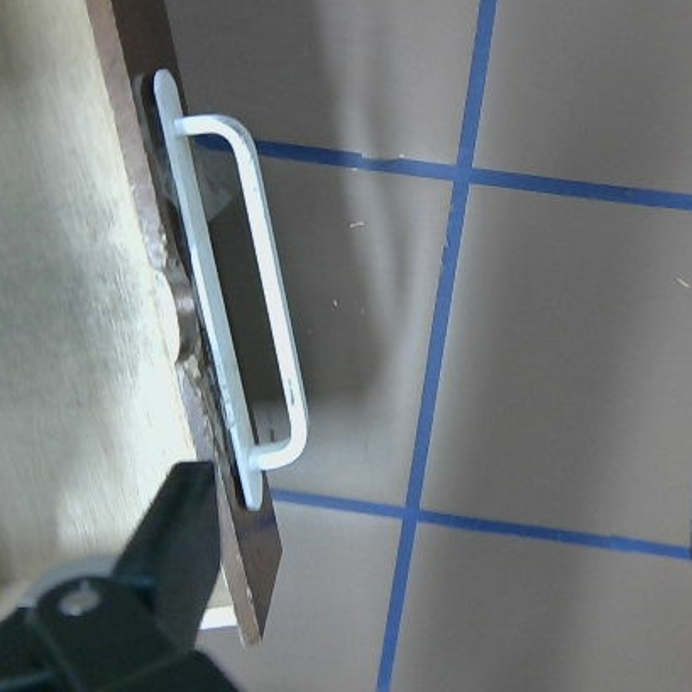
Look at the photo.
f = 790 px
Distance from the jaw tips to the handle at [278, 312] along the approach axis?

about 194mm

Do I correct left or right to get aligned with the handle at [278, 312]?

left

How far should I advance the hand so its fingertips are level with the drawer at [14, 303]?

about 230mm

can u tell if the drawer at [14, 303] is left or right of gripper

left

